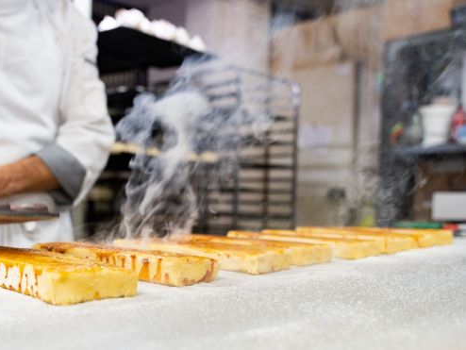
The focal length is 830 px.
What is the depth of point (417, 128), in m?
3.08
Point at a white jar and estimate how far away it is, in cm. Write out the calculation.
Pixel: (437, 124)
Endpoints: (432, 145), (441, 104)
Apparent span = √((441 - 432)² + (145 - 104)²) = 42 px
True span ≈ 15.1 cm
Distance from the camera = focal length × true span / apparent span = 830 × 15.1 / 42 = 298.4 cm
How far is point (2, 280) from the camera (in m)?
1.31
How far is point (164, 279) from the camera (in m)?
1.36
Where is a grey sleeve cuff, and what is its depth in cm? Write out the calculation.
Pixel: (63, 173)
Endpoints: (52, 144), (74, 200)
Apparent span = √((74 - 52)² + (200 - 144)²) = 60 px
True span ≈ 13.6 cm
Distance from the camera = focal length × true span / apparent span = 830 × 13.6 / 60 = 188.1 cm
